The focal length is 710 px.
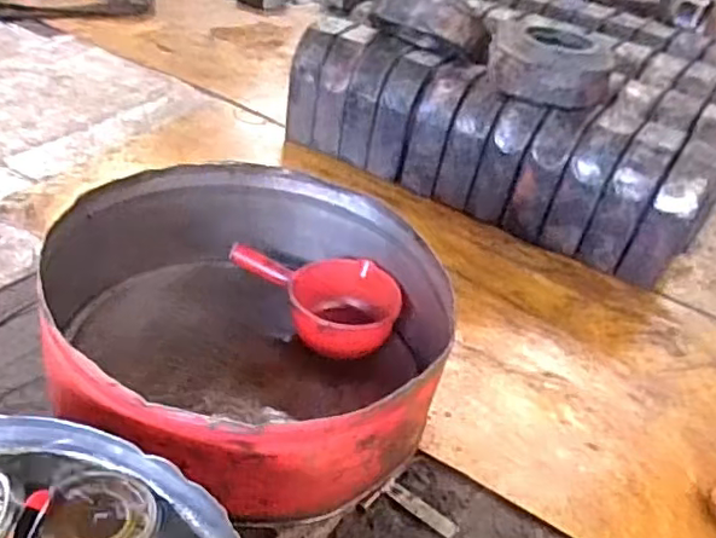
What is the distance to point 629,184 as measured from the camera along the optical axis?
1611 millimetres

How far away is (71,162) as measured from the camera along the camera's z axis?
1.744 metres

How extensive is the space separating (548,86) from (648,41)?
1.959ft

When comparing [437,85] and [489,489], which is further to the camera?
[437,85]

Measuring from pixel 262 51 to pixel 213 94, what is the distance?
0.332 m

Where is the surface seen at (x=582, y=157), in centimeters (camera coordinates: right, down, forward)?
(47.6, -22.7, 164.0)

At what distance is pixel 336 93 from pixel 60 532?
4.643 feet

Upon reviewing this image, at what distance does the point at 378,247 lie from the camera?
112.6cm

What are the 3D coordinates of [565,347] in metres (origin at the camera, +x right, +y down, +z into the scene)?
(0.408, 0.164, 1.452)

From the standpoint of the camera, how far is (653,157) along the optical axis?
158.0 centimetres

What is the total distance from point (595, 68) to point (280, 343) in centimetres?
100.1

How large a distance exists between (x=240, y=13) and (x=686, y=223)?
5.506ft

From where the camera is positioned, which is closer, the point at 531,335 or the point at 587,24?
the point at 531,335

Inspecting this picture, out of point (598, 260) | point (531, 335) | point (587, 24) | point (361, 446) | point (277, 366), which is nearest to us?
point (361, 446)

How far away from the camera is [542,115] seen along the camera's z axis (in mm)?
1683

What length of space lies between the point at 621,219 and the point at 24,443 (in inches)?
53.18

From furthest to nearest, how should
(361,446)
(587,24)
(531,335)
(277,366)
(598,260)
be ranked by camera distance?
(587,24)
(598,260)
(531,335)
(277,366)
(361,446)

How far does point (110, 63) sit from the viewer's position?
208.7 cm

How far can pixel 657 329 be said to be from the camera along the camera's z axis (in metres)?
1.568

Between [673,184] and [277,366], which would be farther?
[673,184]

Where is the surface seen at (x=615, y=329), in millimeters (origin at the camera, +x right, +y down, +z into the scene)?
(524, 134, 1522)

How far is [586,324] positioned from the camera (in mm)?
1514

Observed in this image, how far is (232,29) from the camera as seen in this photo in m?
2.369
